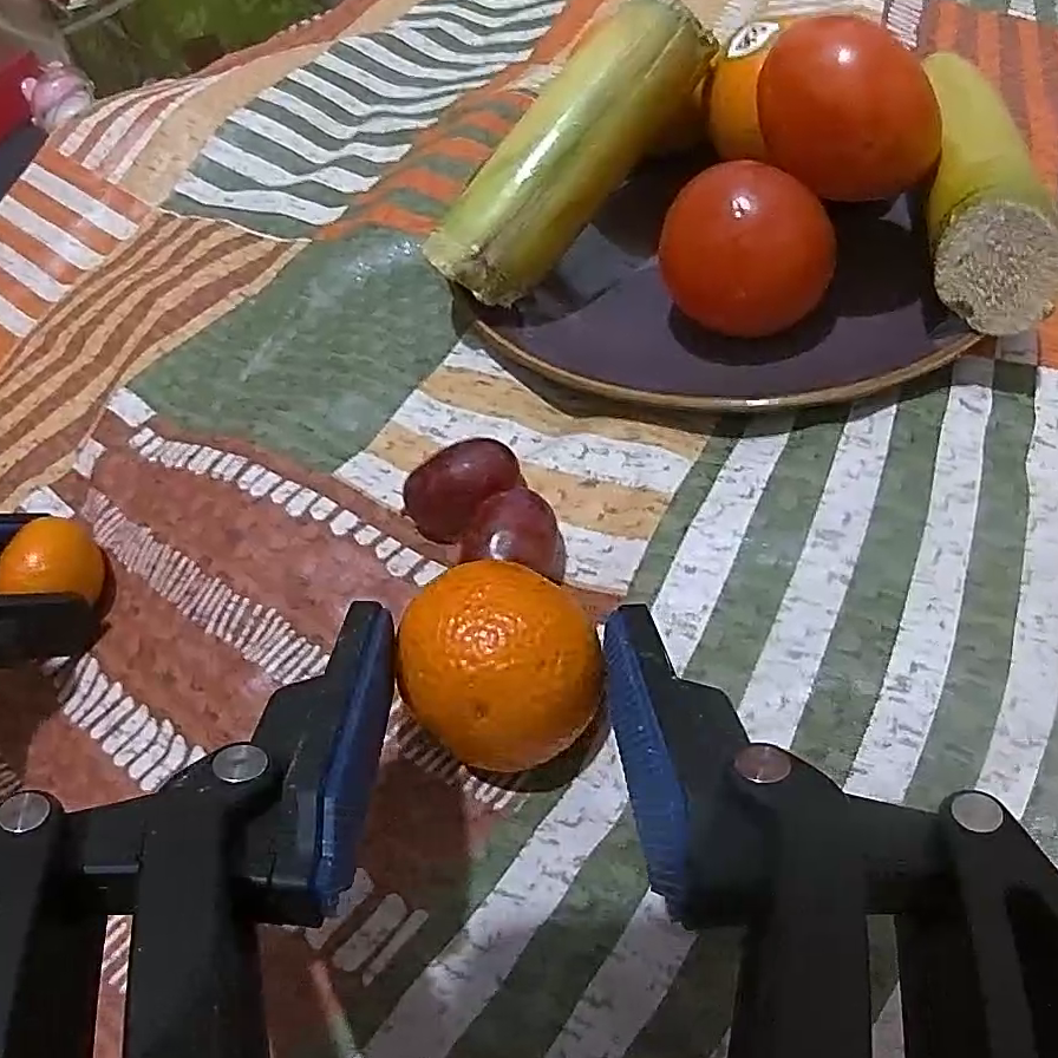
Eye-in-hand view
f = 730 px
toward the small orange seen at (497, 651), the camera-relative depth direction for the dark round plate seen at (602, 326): closer
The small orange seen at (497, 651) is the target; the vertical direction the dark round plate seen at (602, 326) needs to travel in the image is down.
